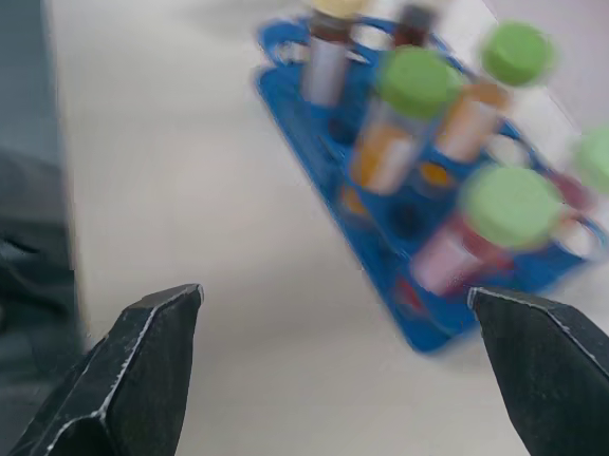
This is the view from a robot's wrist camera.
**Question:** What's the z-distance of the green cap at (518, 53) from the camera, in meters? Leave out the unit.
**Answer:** 0.201

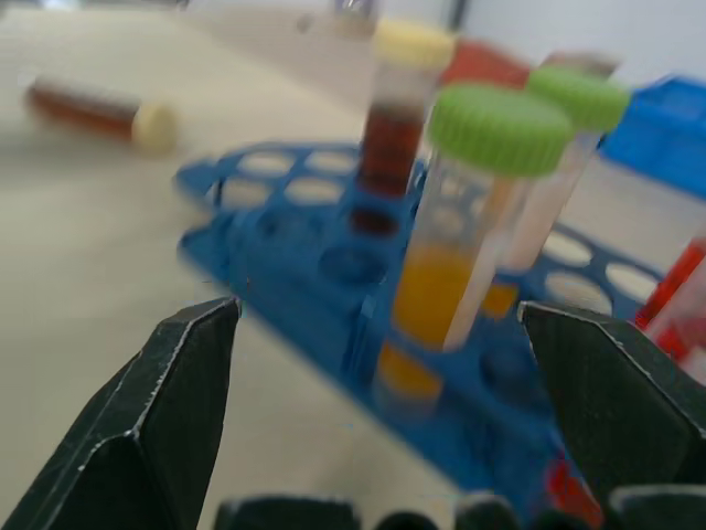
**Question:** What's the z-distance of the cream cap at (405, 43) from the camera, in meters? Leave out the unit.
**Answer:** 0.165

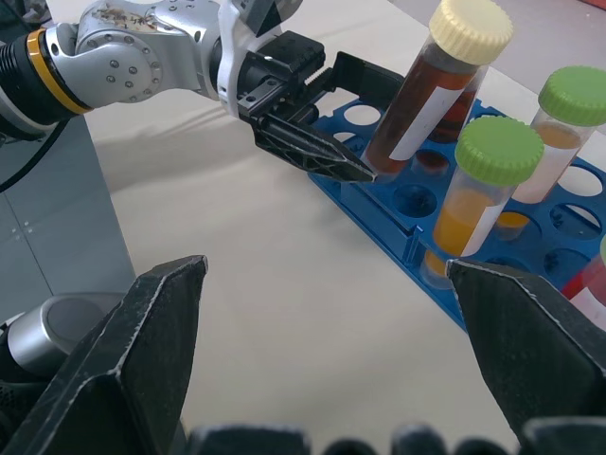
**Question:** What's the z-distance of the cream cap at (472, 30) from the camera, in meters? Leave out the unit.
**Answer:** 0.181

